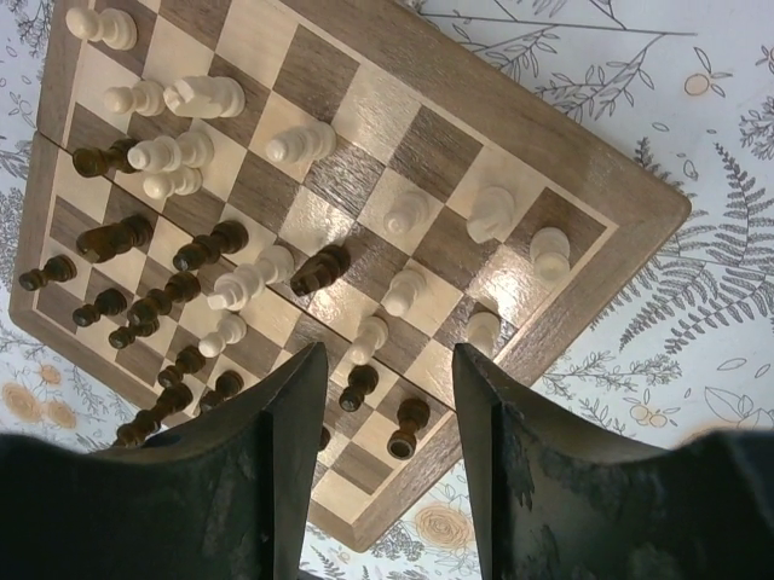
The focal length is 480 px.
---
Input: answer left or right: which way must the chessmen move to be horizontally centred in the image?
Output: right
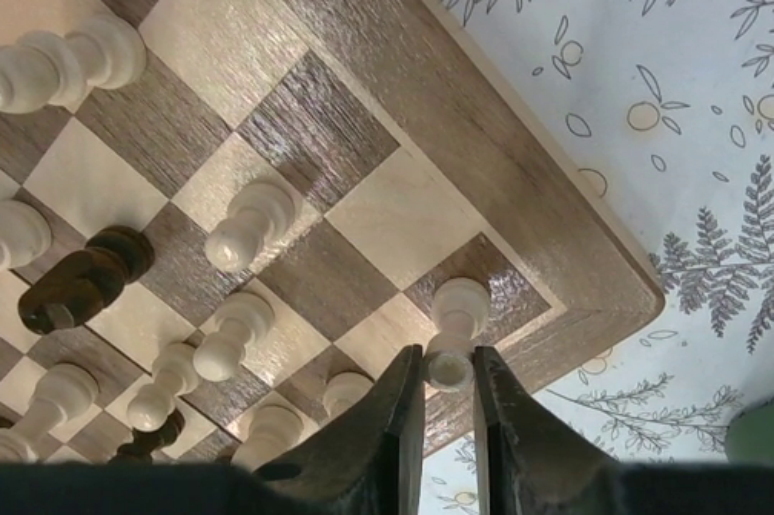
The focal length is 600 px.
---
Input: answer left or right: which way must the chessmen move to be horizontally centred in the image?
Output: right
